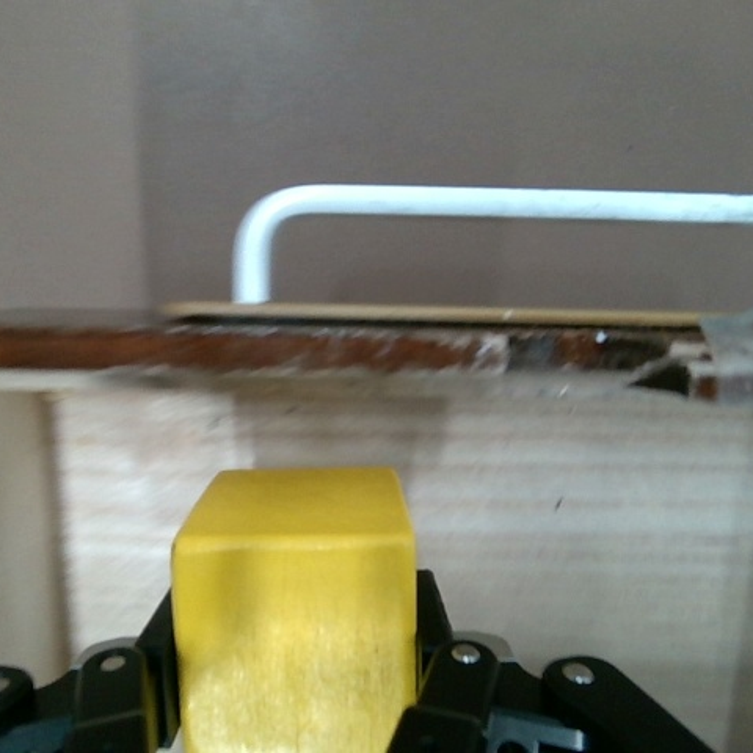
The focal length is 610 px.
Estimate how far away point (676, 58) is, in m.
0.27
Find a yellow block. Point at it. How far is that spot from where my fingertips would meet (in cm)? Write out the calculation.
Where the fingertips would meet: at (304, 600), depth ≈ 16.4 cm
Yellow block: at (297, 600), depth ≈ 11.7 cm
Forward = object depth - fingertip depth = 11.7 - 16.4 = -4.7 cm
Right of the fingertips ≈ 0.2 cm
Down from the fingertips ≈ -1.7 cm
Distance = √(forward² + right² + down²) = √((-4.7)² + 0.2² + (-1.7)²) = 5.0 cm
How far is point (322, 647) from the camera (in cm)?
11.8
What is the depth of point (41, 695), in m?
0.11
